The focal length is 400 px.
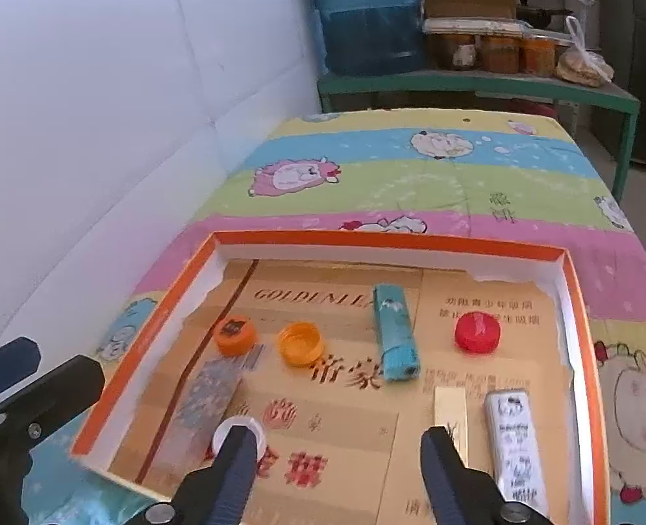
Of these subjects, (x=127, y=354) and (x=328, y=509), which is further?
(x=127, y=354)

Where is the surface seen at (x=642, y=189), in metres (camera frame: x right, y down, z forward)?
(1.392, -0.397, 1.346)

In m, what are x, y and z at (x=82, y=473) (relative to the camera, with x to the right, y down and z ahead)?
(-0.170, 0.136, 0.212)

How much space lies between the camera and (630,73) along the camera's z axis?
4.136ft

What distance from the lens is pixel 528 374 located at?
0.713 feet

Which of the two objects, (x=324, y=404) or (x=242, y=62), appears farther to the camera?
(x=242, y=62)

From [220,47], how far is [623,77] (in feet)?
5.852

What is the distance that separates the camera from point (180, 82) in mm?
447

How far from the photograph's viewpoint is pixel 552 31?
1.529m

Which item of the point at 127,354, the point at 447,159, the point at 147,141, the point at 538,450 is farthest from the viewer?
the point at 447,159

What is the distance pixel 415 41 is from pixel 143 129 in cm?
75.3

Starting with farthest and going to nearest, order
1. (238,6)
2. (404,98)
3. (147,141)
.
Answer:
(404,98)
(238,6)
(147,141)

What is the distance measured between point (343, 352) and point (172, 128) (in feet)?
1.143

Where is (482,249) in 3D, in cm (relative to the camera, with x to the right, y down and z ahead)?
(12.0, -1.3, 28.7)

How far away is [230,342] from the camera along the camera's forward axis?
10.34 inches

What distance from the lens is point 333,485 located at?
7.43 inches

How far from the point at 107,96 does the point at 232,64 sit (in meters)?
0.273

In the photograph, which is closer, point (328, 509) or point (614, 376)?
point (328, 509)

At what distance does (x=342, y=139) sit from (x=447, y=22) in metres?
0.561

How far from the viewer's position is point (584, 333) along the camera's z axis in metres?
0.203

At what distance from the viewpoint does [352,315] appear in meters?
0.283

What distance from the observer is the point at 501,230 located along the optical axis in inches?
13.73

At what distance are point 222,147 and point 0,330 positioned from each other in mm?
391
